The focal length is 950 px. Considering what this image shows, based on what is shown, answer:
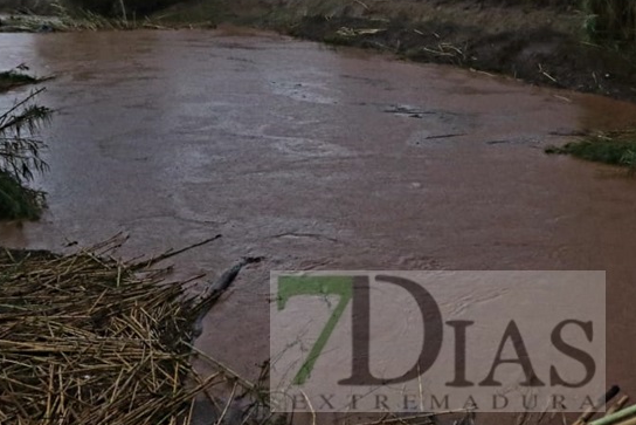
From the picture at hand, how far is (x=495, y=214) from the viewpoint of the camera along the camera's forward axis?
6.09 metres

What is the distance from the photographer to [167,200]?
677 cm

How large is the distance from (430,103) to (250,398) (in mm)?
7501

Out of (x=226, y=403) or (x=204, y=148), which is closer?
(x=226, y=403)

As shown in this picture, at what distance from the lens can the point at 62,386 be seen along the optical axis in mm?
3872

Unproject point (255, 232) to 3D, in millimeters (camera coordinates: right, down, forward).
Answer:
(-376, 124, 5892)

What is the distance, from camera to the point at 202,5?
75.6ft

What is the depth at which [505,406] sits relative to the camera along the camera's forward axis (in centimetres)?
355

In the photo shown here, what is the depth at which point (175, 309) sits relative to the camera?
466cm

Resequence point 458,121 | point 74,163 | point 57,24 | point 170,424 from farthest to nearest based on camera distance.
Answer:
point 57,24 → point 458,121 → point 74,163 → point 170,424

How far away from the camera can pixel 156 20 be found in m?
22.3

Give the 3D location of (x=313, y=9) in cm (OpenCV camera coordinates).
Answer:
(-6, -413, 1974)

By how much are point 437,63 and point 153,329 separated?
417 inches

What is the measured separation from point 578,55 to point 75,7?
46.7 feet

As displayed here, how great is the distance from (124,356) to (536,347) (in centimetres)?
176

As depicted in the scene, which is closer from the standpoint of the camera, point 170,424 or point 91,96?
point 170,424

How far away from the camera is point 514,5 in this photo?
16005 millimetres

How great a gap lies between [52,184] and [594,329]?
4638mm

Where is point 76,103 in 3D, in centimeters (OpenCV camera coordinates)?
(-269, -121, 1108)

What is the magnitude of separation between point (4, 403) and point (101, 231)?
95.3 inches

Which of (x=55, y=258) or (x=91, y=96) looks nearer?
(x=55, y=258)

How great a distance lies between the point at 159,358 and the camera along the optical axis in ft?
13.4

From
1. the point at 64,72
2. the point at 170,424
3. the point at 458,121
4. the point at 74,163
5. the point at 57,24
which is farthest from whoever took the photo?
the point at 57,24
